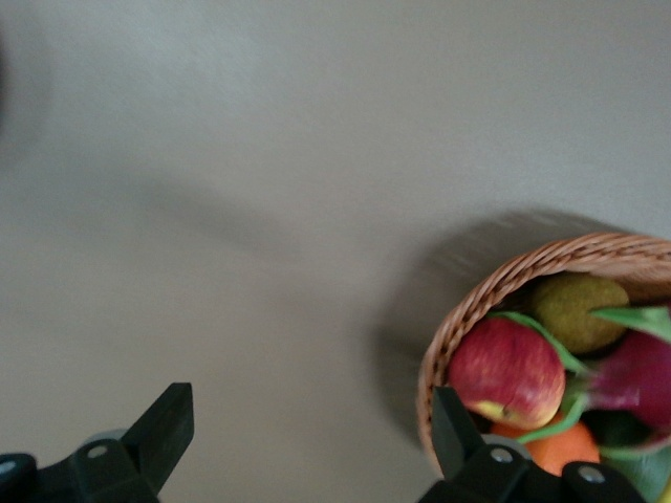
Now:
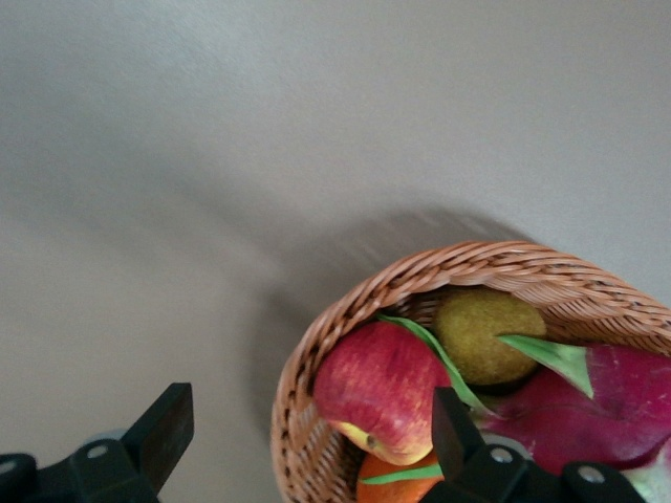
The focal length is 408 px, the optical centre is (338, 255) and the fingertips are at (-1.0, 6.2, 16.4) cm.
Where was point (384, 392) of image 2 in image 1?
[514, 374]
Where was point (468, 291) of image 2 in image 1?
[554, 279]
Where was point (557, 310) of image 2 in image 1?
[633, 278]
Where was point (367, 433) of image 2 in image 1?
[503, 407]
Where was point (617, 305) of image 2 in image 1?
out of view
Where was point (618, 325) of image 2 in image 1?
out of view
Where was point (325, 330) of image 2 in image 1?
[450, 334]
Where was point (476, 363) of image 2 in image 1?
[574, 336]
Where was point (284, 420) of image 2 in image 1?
[427, 409]
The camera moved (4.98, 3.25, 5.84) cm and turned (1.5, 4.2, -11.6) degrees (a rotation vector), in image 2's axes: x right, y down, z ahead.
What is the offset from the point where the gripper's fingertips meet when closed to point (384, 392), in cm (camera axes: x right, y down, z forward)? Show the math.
Match in image 1: (514, 374)
Lens distortion: small
With the camera's turn undone = (514, 374) rotated by (-1.5, -4.2, 11.6) degrees = (453, 412)
Disparity in x = 453 - 384 = 69 px
Pixels from centre = 453 - 338 = 115 px
Depth = (focal length × move right - pixels from centre × move ahead) / disparity = (408 × 4.98 - 115 × 5.84) / 69 = (2031.84 - 671.6) / 69 = 1360.24 / 69 = 19.7 cm
Right of the camera = (x - centre x) × depth / focal length = (384 - 338) × 19.7 / 408 = 2.2 cm
Down from the camera = (y - centre y) × depth / focal length = (392 - 255) × 19.7 / 408 = 6.6 cm
Offset = (right, down, depth) - fingertips = (2.2, 6.6, 19.7) - (-1.0, 6.2, 16.4) = (3.2, 0.4, 3.3) cm
If I closed now, would that point be between the fingertips? no
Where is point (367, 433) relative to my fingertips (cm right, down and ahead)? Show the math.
Match in image 1: (503, 407)
Lens distortion: small
With the camera's turn undone = (503, 407) rotated by (-1.5, -4.2, 11.6) degrees = (437, 442)
Disparity in x = 437 - 367 = 70 px
Pixels from centre = 437 - 338 = 99 px
Depth = (focal length × move right - pixels from centre × move ahead) / disparity = (408 × 4.98 - 99 × 5.84) / 70 = (2031.84 - 578.16) / 70 = 1453.68 / 70 = 20.8 cm
Right of the camera = (x - centre x) × depth / focal length = (367 - 338) × 20.8 / 408 = 1.5 cm
Down from the camera = (y - centre y) × depth / focal length = (433 - 255) × 20.8 / 408 = 9.1 cm
Offset = (right, down, depth) - fingertips = (1.5, 9.1, 20.8) - (-1.0, 6.2, 16.4) = (2.5, 2.9, 4.4) cm
If I closed now, would that point be between the fingertips? no
